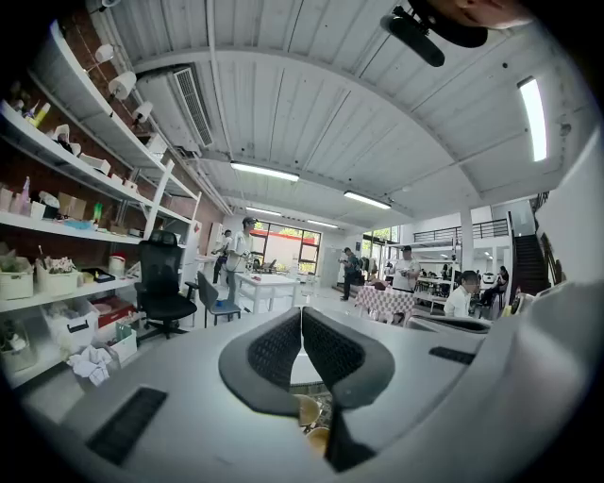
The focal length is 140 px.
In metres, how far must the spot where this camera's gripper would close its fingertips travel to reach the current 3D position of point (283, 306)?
3.300

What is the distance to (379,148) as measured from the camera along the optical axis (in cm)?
180.2

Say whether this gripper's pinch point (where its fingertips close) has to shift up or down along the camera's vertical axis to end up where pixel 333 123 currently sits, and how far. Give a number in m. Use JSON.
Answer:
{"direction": "up", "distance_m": 1.602}

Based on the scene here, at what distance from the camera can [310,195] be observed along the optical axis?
3.819 metres

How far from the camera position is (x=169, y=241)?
4.287 feet

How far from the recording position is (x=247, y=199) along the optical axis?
4262mm

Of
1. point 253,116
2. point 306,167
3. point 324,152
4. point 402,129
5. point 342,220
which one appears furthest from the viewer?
point 342,220

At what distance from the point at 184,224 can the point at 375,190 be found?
395.4 cm

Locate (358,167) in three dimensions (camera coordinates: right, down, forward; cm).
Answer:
(107.9, -132.5, 235.6)

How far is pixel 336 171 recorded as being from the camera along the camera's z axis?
8.520 ft

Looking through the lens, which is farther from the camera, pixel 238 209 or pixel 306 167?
pixel 238 209

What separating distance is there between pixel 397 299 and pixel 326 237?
360.3 centimetres

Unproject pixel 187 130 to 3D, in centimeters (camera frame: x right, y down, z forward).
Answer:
(-155.8, -151.1, 137.4)

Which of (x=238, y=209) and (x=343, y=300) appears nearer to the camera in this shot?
(x=343, y=300)

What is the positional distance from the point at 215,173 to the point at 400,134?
12.841 feet

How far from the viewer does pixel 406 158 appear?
1.796 meters

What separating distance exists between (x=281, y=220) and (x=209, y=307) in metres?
4.202

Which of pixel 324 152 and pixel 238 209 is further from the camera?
pixel 238 209

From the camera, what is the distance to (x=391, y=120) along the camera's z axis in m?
1.282

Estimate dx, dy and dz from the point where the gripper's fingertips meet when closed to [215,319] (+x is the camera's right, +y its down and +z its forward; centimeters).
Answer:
(-91.4, 81.6, 118.0)

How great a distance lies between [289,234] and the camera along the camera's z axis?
5219mm

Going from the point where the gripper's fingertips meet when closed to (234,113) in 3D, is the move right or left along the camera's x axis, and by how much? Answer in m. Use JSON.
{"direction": "left", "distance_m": 0.915}

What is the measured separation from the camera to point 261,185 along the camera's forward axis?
11.860 ft

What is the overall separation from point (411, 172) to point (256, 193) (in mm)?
3985

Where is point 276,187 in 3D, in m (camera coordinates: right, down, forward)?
(-0.622, -1.376, 3.614)

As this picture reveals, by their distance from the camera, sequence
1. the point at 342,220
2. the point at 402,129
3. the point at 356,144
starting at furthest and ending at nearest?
the point at 342,220 → the point at 356,144 → the point at 402,129

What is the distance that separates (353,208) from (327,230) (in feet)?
5.081
